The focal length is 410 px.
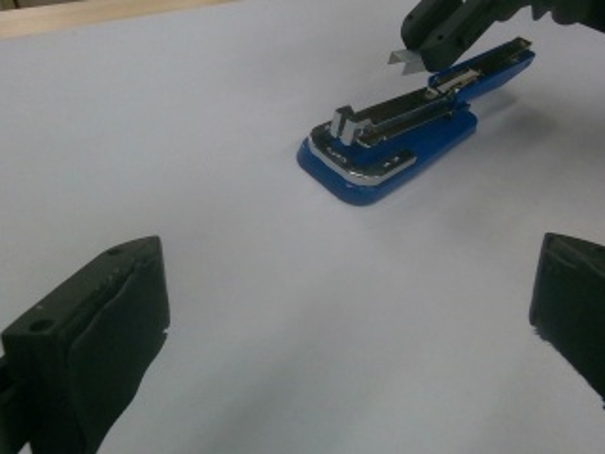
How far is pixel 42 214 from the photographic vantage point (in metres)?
0.197

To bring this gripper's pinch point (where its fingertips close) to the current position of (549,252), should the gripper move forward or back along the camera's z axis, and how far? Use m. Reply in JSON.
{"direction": "back", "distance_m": 0.027}

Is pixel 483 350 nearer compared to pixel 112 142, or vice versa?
pixel 483 350

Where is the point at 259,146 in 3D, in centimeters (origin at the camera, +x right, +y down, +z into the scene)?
(-2.6, -4.9, 25.2)

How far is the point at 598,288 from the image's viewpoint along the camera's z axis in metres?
0.075

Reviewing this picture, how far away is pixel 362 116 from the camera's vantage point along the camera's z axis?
0.723 ft

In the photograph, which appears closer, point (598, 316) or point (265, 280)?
point (598, 316)

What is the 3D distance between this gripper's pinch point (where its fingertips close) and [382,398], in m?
0.076

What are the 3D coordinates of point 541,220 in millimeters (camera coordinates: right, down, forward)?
(141, -4, 239)

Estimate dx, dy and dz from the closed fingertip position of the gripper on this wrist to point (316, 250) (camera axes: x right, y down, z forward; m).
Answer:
(-0.004, 0.004, 0.089)

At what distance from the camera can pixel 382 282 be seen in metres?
0.194

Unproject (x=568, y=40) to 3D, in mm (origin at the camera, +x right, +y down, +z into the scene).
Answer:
(292, -205, 444)

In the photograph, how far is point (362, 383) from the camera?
16.0 cm

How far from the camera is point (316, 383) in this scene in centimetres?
15.8

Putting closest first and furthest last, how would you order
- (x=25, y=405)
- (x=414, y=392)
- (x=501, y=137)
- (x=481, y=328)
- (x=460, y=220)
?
(x=25, y=405) < (x=414, y=392) < (x=481, y=328) < (x=460, y=220) < (x=501, y=137)

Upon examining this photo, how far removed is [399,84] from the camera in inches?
12.89

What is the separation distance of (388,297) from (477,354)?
1.74 inches

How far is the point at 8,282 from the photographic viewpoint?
0.171 metres

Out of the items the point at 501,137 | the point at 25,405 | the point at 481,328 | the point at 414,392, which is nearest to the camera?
the point at 25,405

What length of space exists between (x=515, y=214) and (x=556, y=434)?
0.124 meters

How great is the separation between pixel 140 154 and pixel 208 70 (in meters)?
0.105

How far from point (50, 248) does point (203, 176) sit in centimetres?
8.2

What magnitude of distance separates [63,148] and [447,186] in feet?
0.731

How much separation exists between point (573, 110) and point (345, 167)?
24.2cm

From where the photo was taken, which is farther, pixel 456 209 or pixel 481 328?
pixel 456 209

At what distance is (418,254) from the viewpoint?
0.686 ft

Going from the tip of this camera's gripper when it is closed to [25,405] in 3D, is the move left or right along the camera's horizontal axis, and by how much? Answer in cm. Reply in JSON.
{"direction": "left", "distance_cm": 5.1}
